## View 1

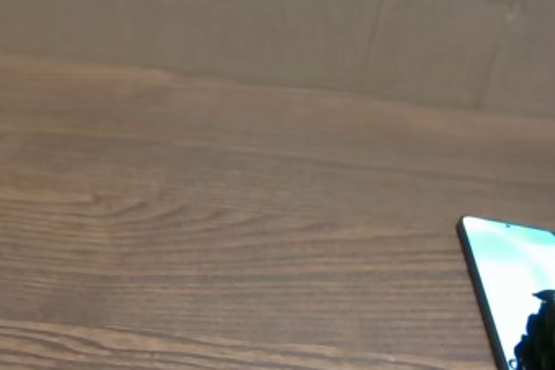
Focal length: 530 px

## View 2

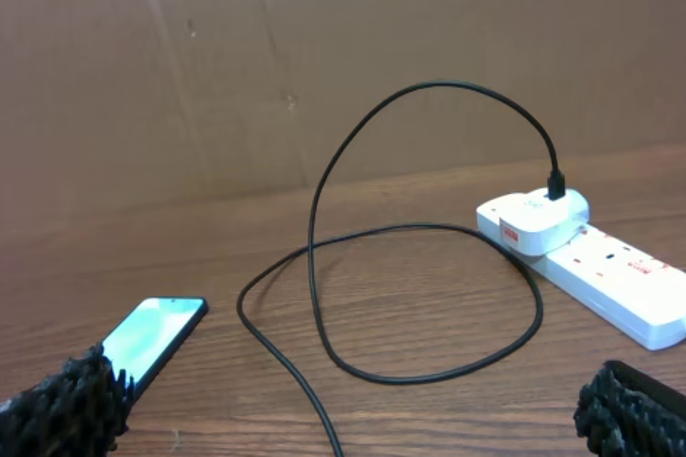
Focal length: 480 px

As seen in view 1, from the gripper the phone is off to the right.
